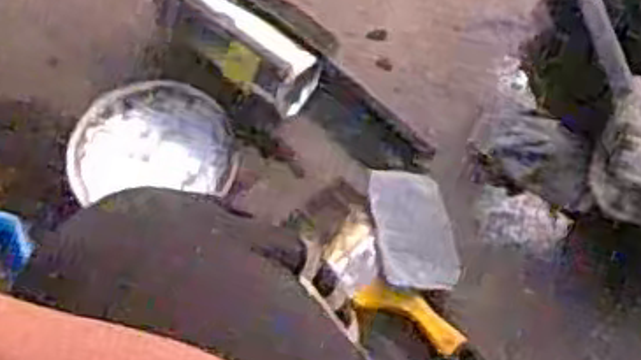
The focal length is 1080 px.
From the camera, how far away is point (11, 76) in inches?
42.34

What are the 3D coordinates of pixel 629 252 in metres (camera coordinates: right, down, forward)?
(0.273, 0.064, 0.944)

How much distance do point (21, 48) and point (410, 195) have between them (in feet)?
1.363

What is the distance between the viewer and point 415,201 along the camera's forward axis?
0.984 m

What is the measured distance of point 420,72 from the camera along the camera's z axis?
1045 mm

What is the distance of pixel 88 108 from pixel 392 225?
31.1 cm

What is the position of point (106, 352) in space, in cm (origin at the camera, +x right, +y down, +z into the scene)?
(-8.4, 6.8, 43.3)

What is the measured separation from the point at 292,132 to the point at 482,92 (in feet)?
0.609

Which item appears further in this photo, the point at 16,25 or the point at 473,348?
the point at 16,25

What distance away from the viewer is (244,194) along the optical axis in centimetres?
97.3

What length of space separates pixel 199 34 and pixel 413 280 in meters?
0.300

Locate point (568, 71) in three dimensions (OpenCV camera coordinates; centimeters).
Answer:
(23.4, -10.3, 101.5)

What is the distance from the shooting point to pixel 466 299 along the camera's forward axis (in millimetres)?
960

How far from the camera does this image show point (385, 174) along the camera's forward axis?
0.994 meters

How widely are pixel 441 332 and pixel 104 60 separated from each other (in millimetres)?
428

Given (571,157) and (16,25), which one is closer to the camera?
(571,157)

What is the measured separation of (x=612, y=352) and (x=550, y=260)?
9.6 cm

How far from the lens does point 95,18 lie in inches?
42.95

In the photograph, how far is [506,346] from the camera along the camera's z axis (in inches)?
37.24

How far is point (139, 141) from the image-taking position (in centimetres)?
101.5
